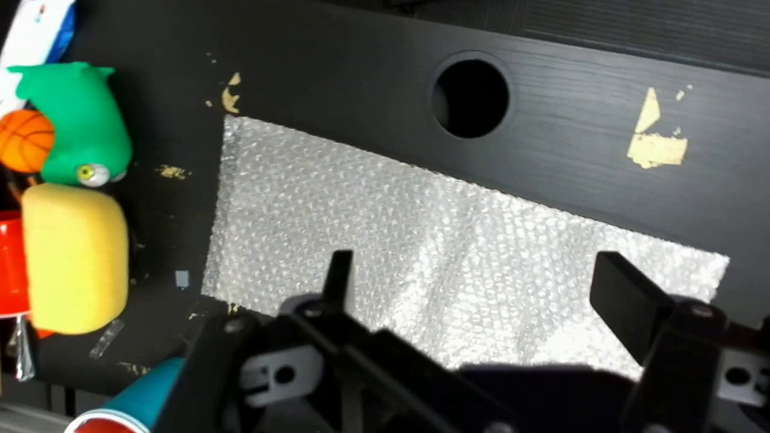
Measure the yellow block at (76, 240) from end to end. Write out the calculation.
True span ≈ 15.1 cm
Endpoints: (72, 186), (83, 333)
Span in pixels = √((83 − 72)² + (333 − 186)²) = 147 px
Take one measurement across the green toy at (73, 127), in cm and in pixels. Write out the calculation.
True span ≈ 11.6 cm
Endpoints: (59, 63), (87, 185)
Span in pixels = √((87 − 59)² + (185 − 63)²) = 125 px
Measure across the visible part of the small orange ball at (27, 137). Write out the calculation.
True span ≈ 6.1 cm
Endpoints: (27, 110), (27, 172)
Span in pixels = 172 − 110 = 62 px
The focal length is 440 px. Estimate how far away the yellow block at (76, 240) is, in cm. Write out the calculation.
Distance from the camera = focal length × true span / span in pixels = 440 × 15.1 / 147 = 45.2 cm
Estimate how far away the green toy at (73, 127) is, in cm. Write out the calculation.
Distance from the camera = focal length × true span / span in pixels = 440 × 11.6 / 125 = 40.8 cm
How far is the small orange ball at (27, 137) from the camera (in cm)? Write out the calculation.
Distance from the camera = focal length × true span / span in pixels = 440 × 6.1 / 62 = 43.3 cm
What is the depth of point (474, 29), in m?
0.41
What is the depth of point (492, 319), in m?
0.47
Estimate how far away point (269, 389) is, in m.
0.11
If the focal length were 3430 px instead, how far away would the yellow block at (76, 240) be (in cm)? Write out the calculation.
Distance from the camera = focal length × true span / span in pixels = 3430 × 15.1 / 147 = 352.3 cm
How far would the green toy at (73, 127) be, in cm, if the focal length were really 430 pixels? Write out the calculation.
Distance from the camera = focal length × true span / span in pixels = 430 × 11.6 / 125 = 39.9 cm
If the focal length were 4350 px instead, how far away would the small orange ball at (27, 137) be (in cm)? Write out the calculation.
Distance from the camera = focal length × true span / span in pixels = 4350 × 6.1 / 62 = 428.0 cm
